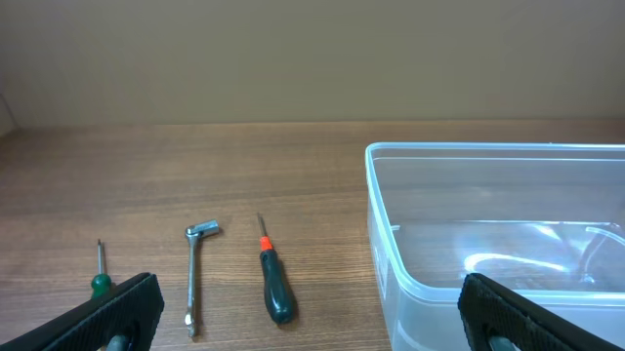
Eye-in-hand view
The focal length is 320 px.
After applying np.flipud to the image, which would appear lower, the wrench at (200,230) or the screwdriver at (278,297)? The wrench
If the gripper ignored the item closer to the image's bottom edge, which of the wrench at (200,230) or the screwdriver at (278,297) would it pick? The wrench
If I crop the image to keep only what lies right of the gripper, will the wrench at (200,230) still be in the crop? No
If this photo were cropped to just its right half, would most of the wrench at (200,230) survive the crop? No
